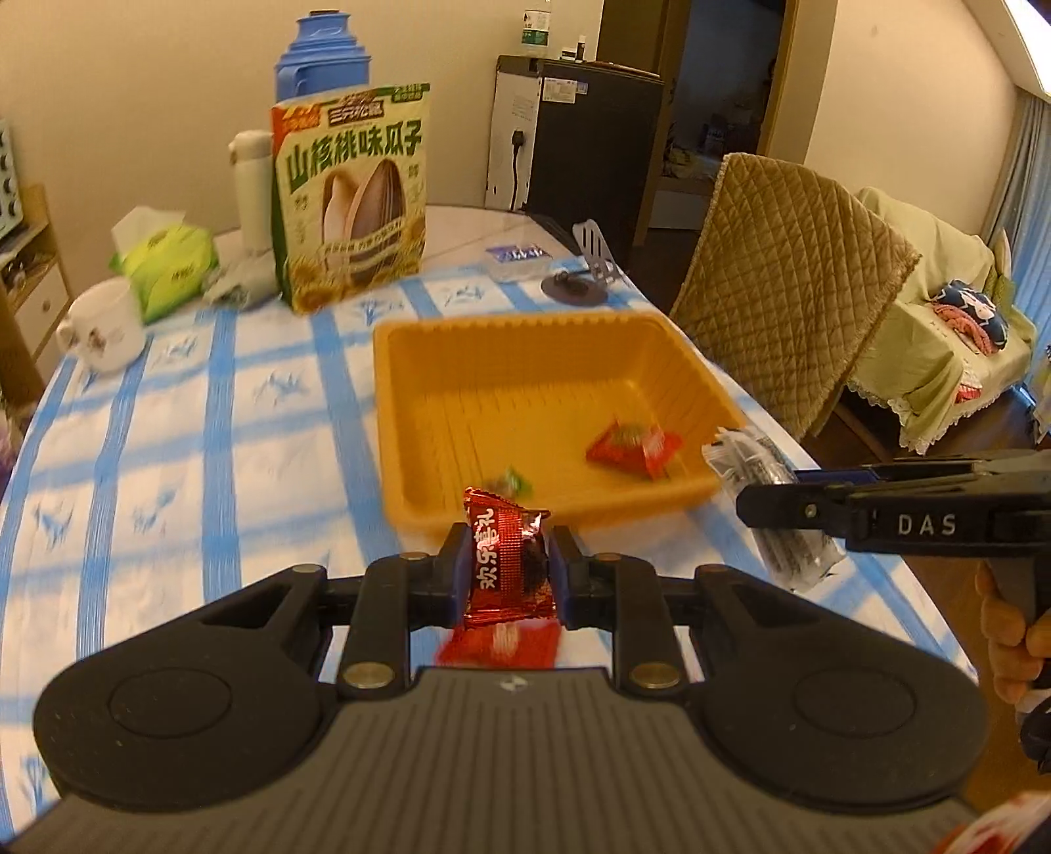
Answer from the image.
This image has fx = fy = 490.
- If the image were rotated 180 degrees, which side of the small red packet at <636, 449> would the white mug be on, right or left?
- right
- Would the white mug have to shift left in the image to move horizontally toward the small red packet at <636, 449>?
- no
